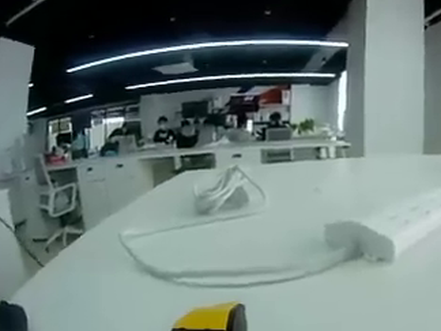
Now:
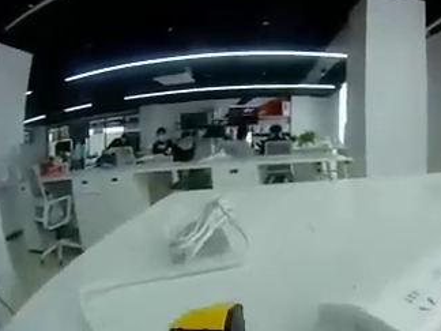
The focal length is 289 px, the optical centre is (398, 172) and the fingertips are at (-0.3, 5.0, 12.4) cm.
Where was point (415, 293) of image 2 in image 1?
[396, 216]
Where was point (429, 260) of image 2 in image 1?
[410, 202]
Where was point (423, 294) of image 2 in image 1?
[402, 217]
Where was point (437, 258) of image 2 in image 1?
[417, 201]
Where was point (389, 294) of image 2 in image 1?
[377, 215]
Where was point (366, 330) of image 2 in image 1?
[358, 238]
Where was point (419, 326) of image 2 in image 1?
[397, 233]
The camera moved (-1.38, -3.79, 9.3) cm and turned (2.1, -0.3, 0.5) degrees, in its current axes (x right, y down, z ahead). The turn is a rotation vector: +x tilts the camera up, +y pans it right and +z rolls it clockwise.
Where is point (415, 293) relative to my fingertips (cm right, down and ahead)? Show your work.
In image 1: (396, 216)
Lens distortion: too large to triangulate
Depth by eye ~ 22.0 cm
Right of the camera ~ 1.4 cm
Down from the camera ~ 9.9 cm
From the fingertips = (right, down, depth) - fingertips = (1.4, 9.9, 22.0) - (-0.3, 5.0, 12.4) = (1.7, 4.9, 9.6) cm
Would the fingertips close on that exact spot? no
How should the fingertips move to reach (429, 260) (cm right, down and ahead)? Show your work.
In image 1: (410, 202)
Lens distortion: too large to triangulate
Depth by eye ~ 28.0 cm
Right of the camera ~ 3.1 cm
Down from the camera ~ 8.9 cm
From the fingertips = (right, down, depth) - fingertips = (3.1, 8.9, 28.0) - (-0.3, 5.0, 12.4) = (3.4, 3.9, 15.6) cm
Would the fingertips close on that exact spot? no
